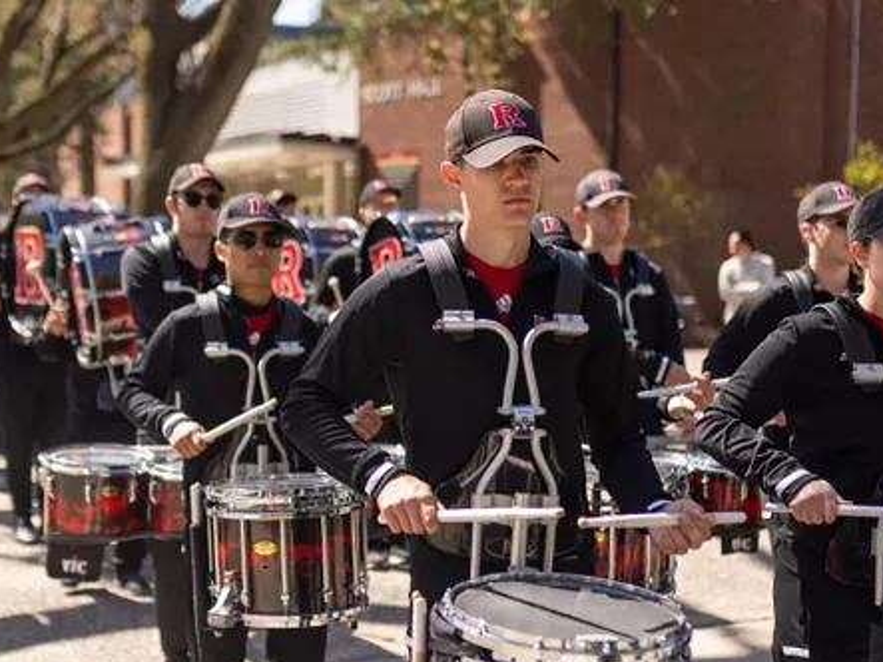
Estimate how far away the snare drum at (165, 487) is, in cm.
542.6
